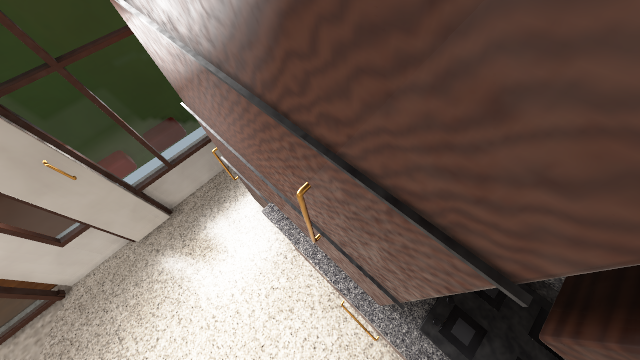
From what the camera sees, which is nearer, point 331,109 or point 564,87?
point 564,87

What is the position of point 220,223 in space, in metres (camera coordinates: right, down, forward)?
(-1.120, 0.490, 2.643)

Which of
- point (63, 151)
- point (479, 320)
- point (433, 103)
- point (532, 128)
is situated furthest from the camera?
point (63, 151)

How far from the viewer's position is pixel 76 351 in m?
2.122

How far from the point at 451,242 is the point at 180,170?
2.794 meters

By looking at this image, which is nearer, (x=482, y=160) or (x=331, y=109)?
(x=482, y=160)

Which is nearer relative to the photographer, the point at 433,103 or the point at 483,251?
the point at 433,103

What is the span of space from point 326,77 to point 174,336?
2.738 meters

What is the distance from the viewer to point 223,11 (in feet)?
1.277

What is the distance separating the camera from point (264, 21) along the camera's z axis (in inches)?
12.90

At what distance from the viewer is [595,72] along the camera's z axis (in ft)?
0.445

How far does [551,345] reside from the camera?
0.541 m

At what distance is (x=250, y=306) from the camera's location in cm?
221.2

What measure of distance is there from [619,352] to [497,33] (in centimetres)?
61.5

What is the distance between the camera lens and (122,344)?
6.975ft

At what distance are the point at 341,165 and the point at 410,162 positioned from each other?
0.458 ft

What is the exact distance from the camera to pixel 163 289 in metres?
2.336

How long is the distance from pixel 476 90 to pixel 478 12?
55 mm

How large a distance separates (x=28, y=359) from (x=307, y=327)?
2.532 m

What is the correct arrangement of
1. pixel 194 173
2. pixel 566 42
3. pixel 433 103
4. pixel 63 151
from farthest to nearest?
pixel 194 173, pixel 63 151, pixel 433 103, pixel 566 42

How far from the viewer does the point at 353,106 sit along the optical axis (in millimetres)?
313

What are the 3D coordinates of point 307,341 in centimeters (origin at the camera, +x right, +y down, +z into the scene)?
(-10.9, 140.9, 204.9)

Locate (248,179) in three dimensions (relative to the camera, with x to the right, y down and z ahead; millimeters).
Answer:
(-550, -4, 1807)
